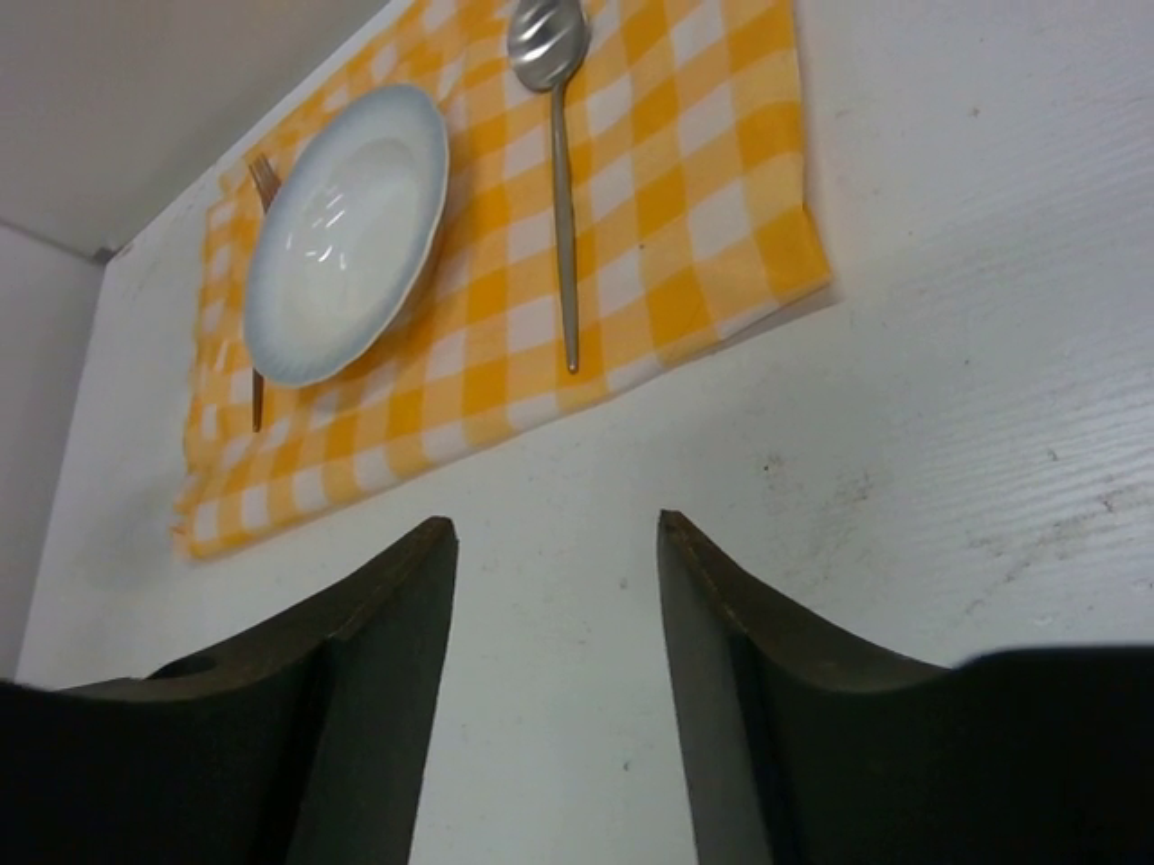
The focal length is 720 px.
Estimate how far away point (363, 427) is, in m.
0.374
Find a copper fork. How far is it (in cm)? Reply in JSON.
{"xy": [262, 172], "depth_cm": 54.7}
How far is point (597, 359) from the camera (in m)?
0.295
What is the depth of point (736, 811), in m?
0.074
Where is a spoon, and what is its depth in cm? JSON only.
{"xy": [547, 44], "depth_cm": 35.2}
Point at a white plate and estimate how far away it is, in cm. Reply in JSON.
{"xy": [343, 253], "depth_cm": 43.1}
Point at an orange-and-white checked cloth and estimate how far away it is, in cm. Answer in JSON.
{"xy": [687, 145], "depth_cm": 28.5}
